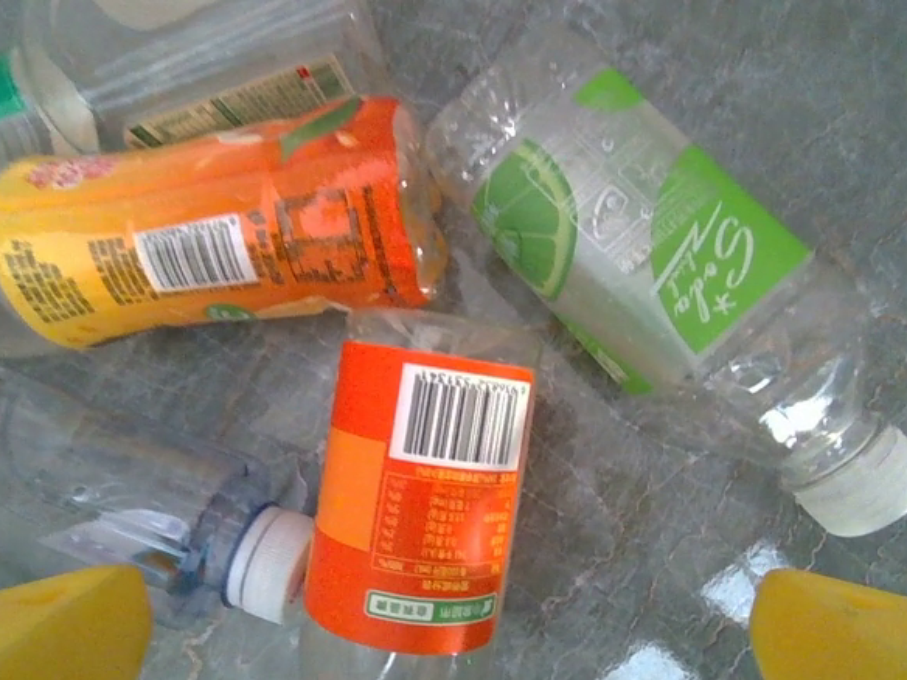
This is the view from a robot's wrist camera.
**Question:** Is the end effector offset to the right relative to the lime-printed bottle at 702,306?
[a] No
[b] Yes
**Answer:** [a] No

**Question:** Getting the lime-printed bottle at 702,306 to the orange-label bottle at 264,221 means moving it which way on screen, right or left?
[a] left
[b] right
**Answer:** [a] left

**Question:** I need the image direction: is the orange-label bottle at 264,221 up or down from the orange barcode bottle at 437,388 in this shot?
[a] down
[b] up
**Answer:** [b] up

**Question:** In terms of the image's left and right, which way does the orange barcode bottle at 437,388 go to reach the lime-printed bottle at 702,306?
[a] right
[b] left
**Answer:** [a] right

**Question:** Say the robot moves its gripper 3 centimeters forward in the direction it's pointing. Would the fingertips end up short of where they'd be level with the orange barcode bottle at 437,388?
[a] Yes
[b] No
**Answer:** [a] Yes

